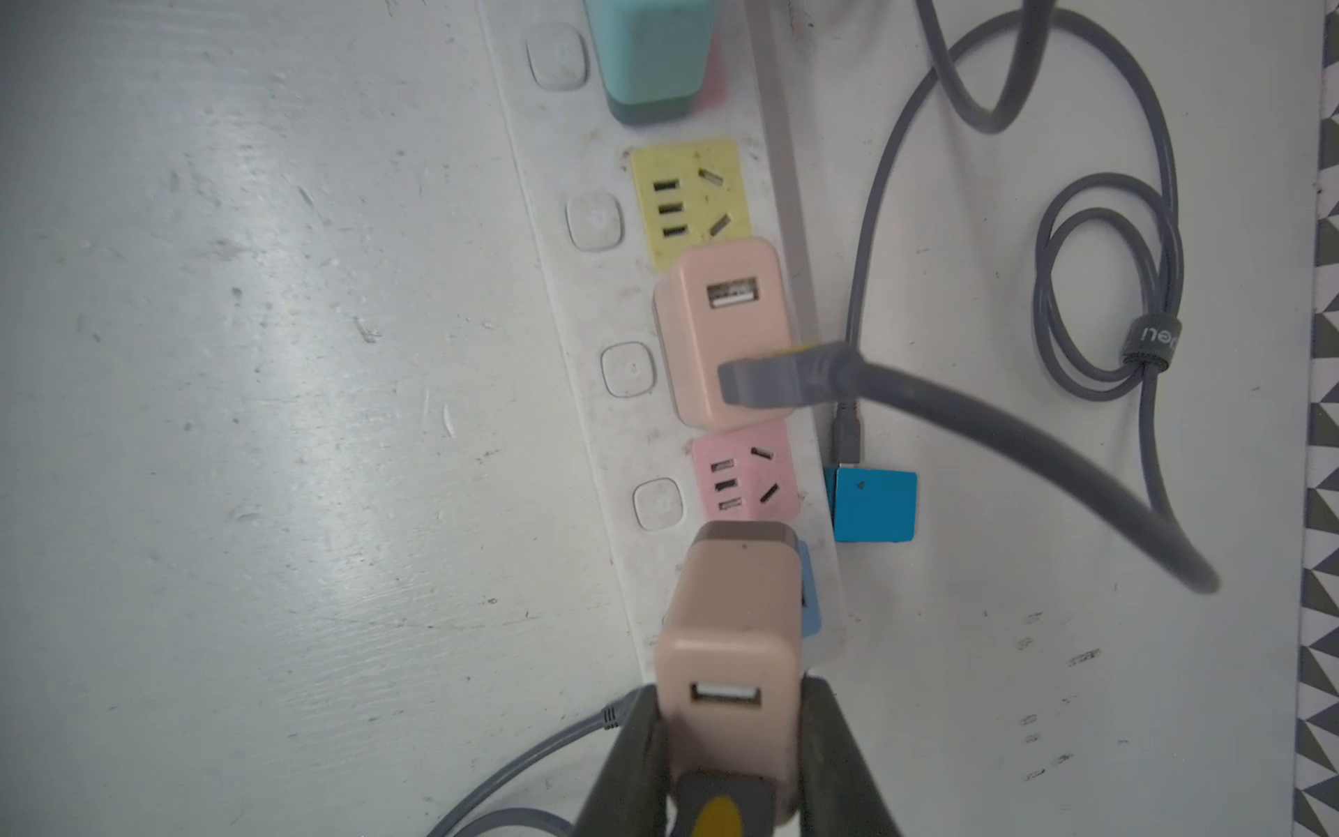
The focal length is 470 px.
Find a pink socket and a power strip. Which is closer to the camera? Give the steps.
Pink socket: at (740, 471), depth ~ 15.8 cm
Power strip: at (558, 145), depth ~ 13.8 cm
Depths: 13.8 < 15.8
Closer: power strip
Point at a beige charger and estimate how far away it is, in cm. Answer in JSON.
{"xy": [727, 637], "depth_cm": 7.3}
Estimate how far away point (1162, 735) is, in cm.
28.7
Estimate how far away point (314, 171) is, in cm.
15.4
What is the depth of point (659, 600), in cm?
15.9
